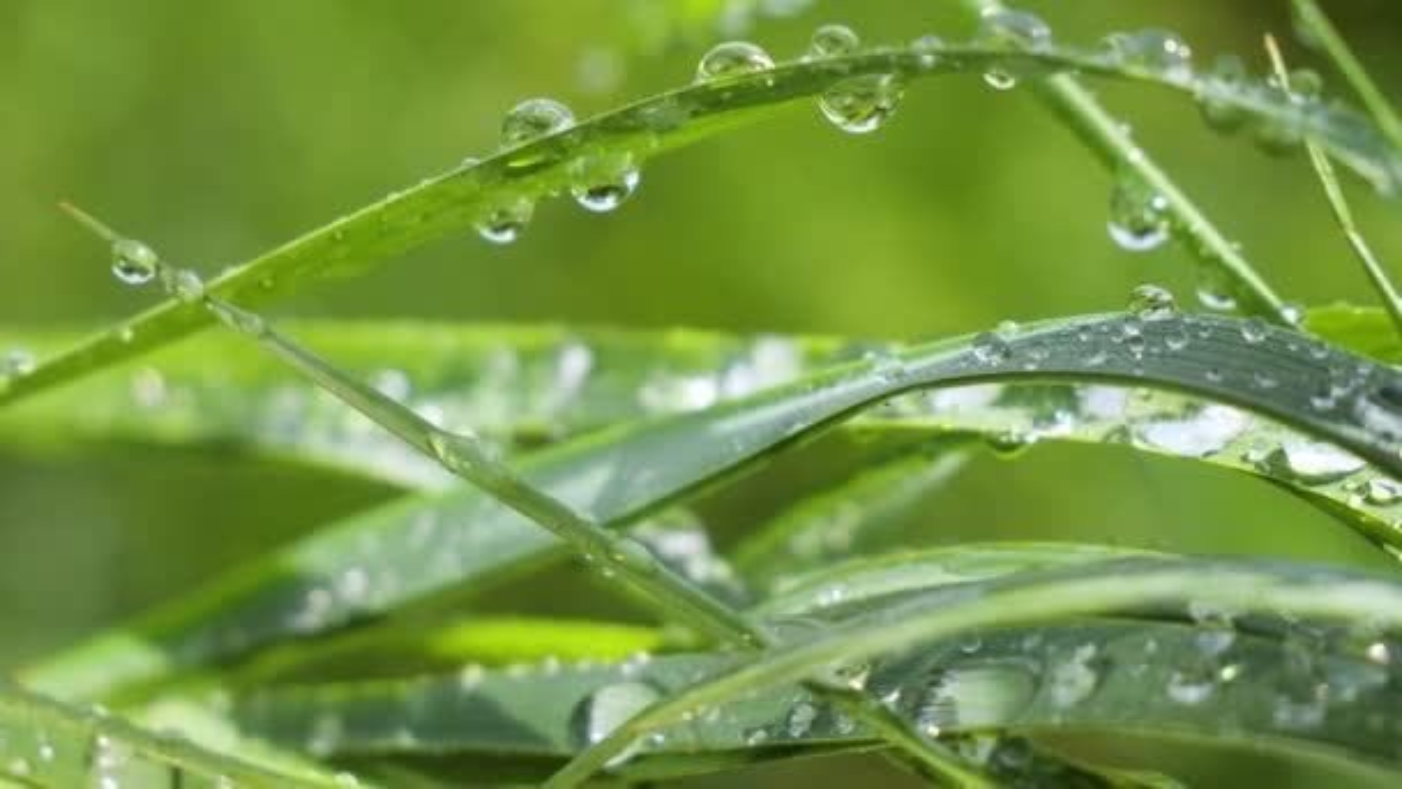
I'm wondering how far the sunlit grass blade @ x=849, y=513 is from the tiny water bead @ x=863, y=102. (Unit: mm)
about 36 mm
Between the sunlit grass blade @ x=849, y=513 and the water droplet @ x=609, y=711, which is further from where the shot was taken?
the sunlit grass blade
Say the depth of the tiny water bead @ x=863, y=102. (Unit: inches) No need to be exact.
about 5 in
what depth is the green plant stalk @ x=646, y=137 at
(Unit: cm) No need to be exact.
about 11 cm
